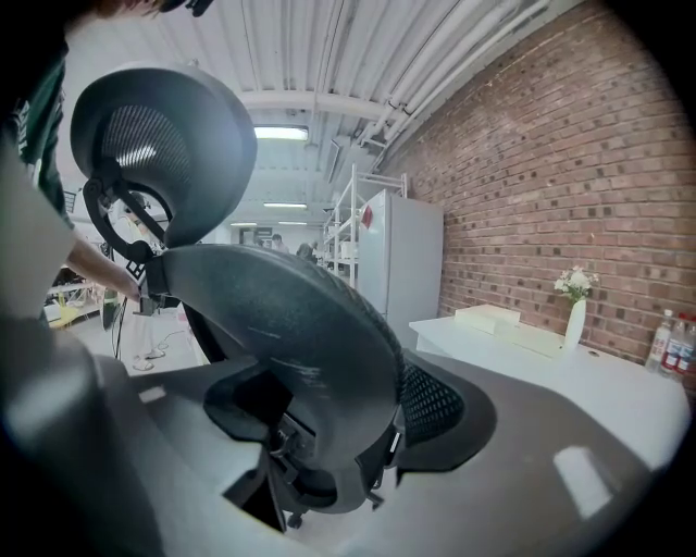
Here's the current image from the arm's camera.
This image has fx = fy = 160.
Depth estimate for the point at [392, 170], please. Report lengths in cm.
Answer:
209.3
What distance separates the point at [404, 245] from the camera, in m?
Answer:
1.113
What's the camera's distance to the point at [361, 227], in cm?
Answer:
146.7
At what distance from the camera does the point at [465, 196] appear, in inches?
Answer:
40.2
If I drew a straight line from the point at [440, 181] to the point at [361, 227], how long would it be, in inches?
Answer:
33.7
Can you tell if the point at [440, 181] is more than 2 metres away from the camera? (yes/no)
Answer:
no
